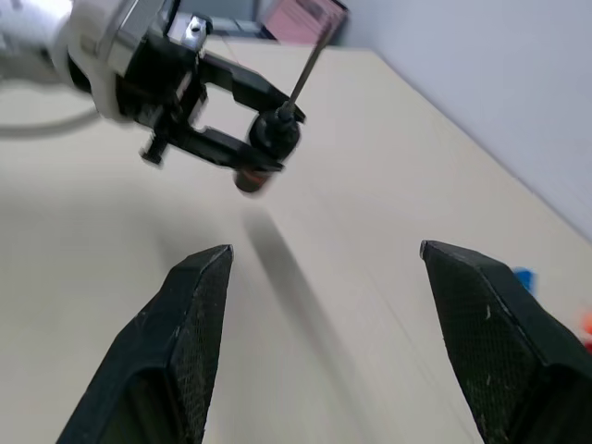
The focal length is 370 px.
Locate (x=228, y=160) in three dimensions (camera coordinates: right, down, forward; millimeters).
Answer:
(-43, -42, 247)

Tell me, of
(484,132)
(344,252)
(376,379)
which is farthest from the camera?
(484,132)

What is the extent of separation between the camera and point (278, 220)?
1.374 ft

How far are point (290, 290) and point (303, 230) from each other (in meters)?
0.089

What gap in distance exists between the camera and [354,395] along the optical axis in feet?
0.978

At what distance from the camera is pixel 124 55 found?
192 millimetres

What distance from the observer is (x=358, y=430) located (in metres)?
0.279

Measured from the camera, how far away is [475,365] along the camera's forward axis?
7.3 centimetres

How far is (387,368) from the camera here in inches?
12.69

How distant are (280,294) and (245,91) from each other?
18.9 centimetres

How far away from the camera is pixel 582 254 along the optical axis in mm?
532

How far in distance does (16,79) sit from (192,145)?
12.2 centimetres

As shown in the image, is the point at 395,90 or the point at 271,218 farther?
the point at 395,90

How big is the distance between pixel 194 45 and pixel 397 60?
29.59 inches

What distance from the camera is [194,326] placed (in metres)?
0.069

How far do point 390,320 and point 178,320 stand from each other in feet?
1.084

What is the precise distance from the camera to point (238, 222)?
15.69 inches

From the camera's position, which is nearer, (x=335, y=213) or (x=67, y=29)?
(x=67, y=29)

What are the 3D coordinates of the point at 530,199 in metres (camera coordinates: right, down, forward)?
(0.401, -0.039, 0.604)

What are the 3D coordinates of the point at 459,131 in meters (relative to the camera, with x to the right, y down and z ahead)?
(0.334, -0.181, 0.719)

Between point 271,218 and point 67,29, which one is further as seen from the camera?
point 271,218

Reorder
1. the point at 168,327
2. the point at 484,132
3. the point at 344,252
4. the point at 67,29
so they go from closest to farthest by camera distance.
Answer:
the point at 168,327, the point at 67,29, the point at 344,252, the point at 484,132
